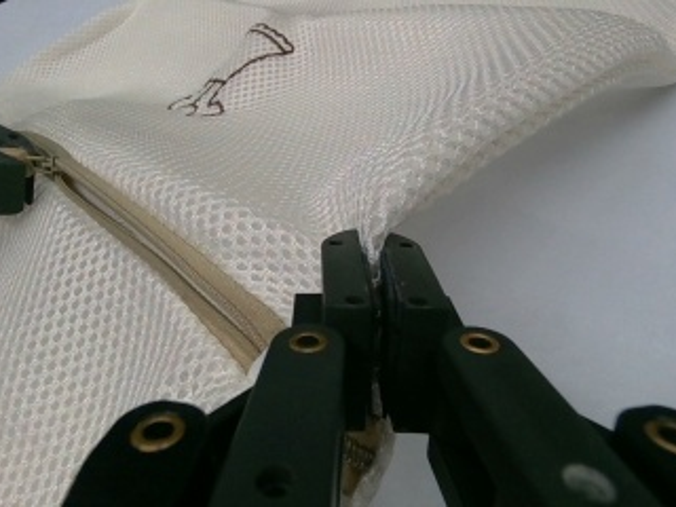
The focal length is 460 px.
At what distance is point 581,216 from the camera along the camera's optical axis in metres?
0.182

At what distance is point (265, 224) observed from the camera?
120 millimetres

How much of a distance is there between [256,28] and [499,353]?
0.272m

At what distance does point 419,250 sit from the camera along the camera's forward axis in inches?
3.92

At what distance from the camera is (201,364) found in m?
0.104

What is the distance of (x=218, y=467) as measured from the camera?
0.059 m

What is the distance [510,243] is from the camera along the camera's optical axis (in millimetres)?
180

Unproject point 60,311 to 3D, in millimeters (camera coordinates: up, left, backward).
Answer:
(-18, 85, -137)

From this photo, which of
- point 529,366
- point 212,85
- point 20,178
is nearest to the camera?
point 529,366

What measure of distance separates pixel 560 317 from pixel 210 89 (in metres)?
0.221

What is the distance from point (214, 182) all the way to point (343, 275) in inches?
3.32

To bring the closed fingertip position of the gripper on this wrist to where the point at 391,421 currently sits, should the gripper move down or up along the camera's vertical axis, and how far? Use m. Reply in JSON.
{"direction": "down", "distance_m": 0.023}

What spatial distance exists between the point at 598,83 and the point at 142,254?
0.166m

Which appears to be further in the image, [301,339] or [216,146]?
[216,146]

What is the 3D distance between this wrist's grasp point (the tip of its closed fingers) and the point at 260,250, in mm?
27

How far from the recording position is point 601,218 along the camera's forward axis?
0.181m

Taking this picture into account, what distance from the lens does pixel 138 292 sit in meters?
0.129

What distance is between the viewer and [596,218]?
0.181m

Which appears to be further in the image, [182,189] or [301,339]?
[182,189]

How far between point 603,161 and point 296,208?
5.31 inches

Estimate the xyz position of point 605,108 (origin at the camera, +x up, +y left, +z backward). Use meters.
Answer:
(0.068, -0.125, -0.217)

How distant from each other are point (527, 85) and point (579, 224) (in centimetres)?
6.2

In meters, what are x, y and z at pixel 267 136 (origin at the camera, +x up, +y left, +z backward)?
(0.058, 0.035, -0.226)

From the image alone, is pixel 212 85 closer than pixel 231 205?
No

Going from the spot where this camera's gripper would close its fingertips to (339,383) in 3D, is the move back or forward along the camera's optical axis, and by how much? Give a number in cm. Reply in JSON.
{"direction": "back", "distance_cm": 5.1}

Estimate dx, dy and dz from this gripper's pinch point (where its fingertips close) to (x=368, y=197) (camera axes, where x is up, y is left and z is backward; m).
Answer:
(0.022, -0.003, -0.017)

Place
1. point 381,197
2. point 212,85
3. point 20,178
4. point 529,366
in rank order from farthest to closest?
point 212,85
point 20,178
point 381,197
point 529,366
